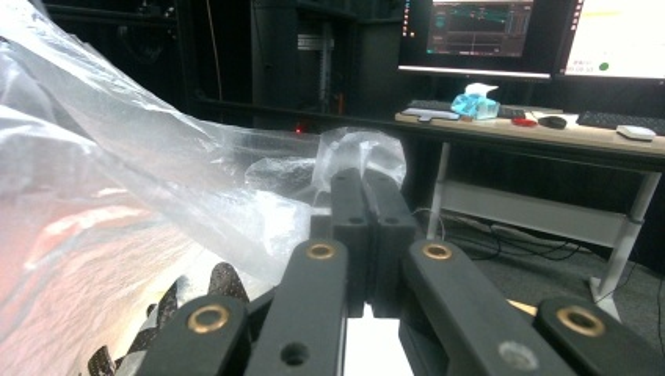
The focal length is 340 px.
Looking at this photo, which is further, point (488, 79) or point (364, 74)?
point (364, 74)

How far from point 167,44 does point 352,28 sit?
98.9cm

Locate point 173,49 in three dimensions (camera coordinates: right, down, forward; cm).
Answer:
(-66.0, -57.8, 141.2)

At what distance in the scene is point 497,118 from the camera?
1.189 meters

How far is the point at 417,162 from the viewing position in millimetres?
1727

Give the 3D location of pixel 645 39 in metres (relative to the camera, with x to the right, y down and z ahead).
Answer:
(1.009, -0.477, 1.094)

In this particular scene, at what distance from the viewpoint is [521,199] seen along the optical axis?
4.887ft

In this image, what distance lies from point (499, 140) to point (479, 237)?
3.264 feet

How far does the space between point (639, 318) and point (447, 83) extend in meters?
1.263

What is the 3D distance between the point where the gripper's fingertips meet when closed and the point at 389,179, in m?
0.014

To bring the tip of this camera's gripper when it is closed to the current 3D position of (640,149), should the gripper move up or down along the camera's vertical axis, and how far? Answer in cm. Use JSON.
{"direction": "up", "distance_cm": 10.7}

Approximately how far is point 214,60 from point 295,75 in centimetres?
37.4

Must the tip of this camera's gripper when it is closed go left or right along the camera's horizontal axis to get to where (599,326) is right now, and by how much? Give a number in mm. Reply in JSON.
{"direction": "right", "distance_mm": 33}

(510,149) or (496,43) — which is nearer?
(510,149)

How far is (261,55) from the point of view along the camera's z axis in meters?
1.418

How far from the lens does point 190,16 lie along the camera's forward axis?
1.359m

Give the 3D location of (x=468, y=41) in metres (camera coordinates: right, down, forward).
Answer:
(0.545, -0.586, 1.357)

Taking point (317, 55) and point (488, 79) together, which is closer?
point (488, 79)

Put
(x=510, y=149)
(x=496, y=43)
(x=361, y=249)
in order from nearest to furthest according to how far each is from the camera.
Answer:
(x=361, y=249)
(x=510, y=149)
(x=496, y=43)

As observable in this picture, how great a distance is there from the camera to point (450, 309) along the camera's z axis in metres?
0.055

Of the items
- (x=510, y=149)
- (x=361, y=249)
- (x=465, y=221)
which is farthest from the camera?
(x=465, y=221)

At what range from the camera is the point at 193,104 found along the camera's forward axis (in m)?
1.462

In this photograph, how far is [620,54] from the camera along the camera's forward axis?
3.729 feet

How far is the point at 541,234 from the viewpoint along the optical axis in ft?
5.709

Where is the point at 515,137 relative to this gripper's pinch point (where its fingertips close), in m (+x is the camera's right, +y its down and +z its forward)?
(0.517, -0.153, 0.862)

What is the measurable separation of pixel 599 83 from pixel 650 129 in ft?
0.967

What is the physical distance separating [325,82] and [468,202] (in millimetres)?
1050
